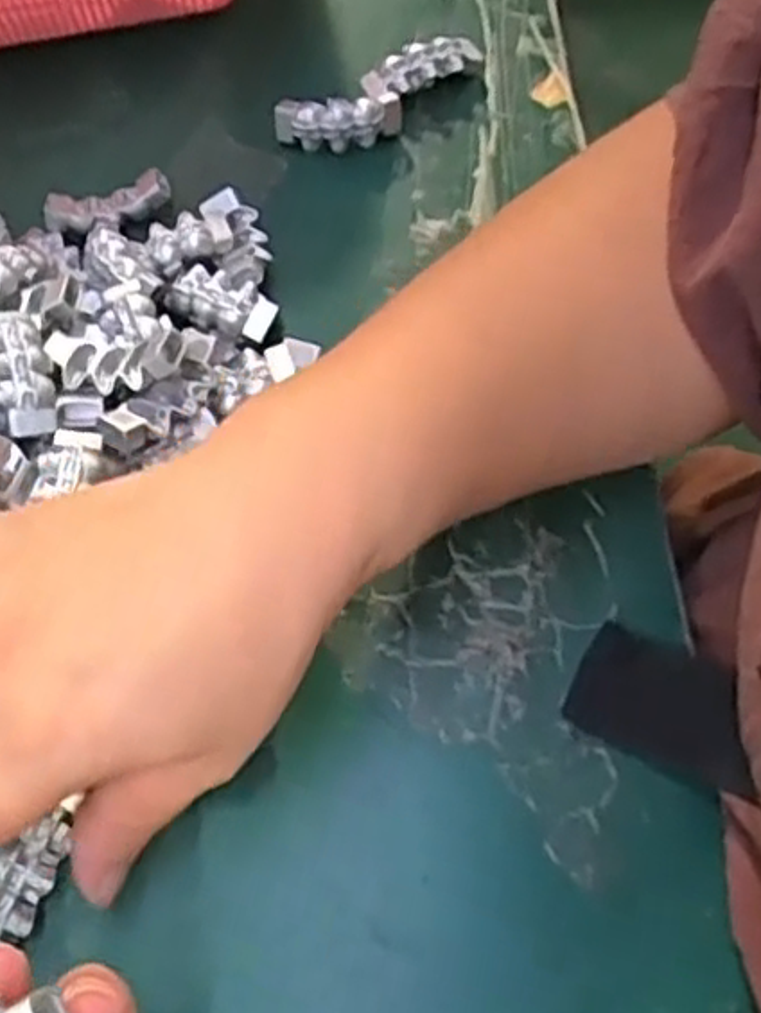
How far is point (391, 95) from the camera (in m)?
0.415
